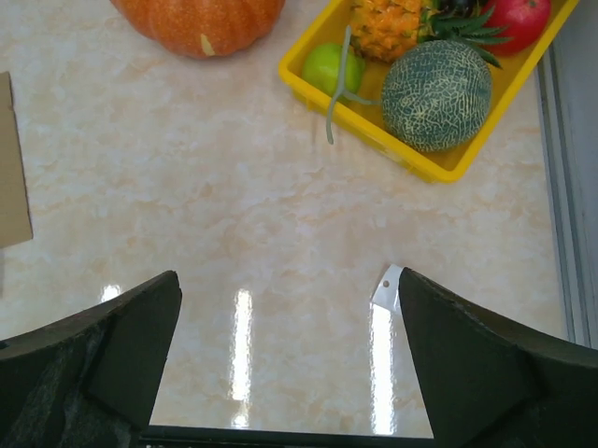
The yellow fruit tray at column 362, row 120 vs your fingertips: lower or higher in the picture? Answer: Higher
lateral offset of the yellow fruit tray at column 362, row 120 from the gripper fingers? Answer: 76 millimeters right
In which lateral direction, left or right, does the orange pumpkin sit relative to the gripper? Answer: Left
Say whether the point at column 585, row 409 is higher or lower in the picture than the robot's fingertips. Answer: Lower
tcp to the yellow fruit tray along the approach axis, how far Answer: Approx. 275 millimeters
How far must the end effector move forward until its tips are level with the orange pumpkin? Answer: Approx. 359 millimeters
